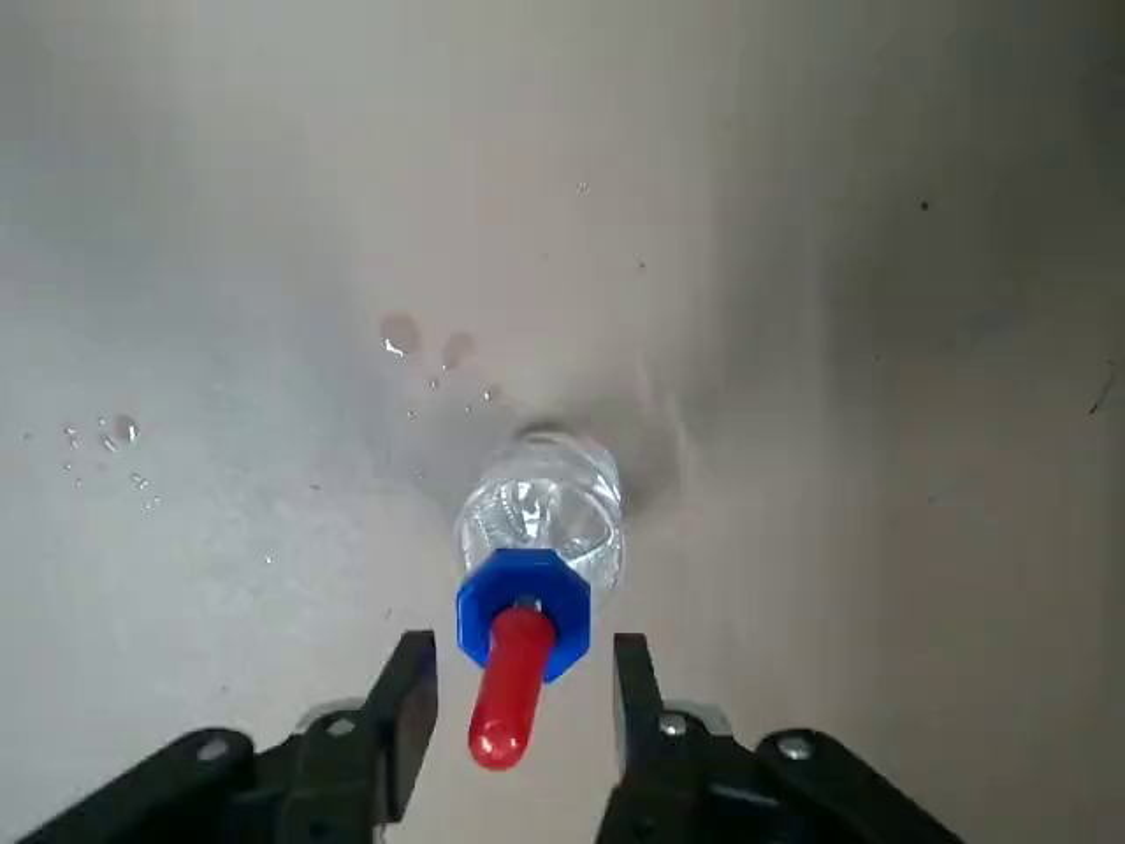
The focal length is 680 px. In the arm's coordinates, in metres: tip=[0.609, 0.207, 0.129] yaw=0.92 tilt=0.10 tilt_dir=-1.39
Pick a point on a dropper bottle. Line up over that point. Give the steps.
Dropper bottle: at (537, 547)
Spot straight below the gripper: (527, 663)
Gap right in the picture: about -0.002 m
Gap up in the picture: about 0.014 m
Picture right, in the arm's axes = (cos(yaw), sin(yaw)) = (cos(0.92), sin(0.92)) = (0.606, 0.796)
Picture up, in the arm's axes = (-sin(yaw), cos(yaw)) = (-0.796, 0.606)
Move = gap right * picture right + gap up * picture up = -0.002 * (0.606, 0.796) + 0.014 * (-0.796, 0.606) = (-0.012, 0.007) m
Goal = tip + move = (0.609, 0.207) + (-0.012, 0.007) = (0.597, 0.214) m
Distance to move = sqrt((-0.012)^2 + 0.007^2) = 0.014 m
Lined up already (within 0.02 m)? 0.014 < 0.02, so yes
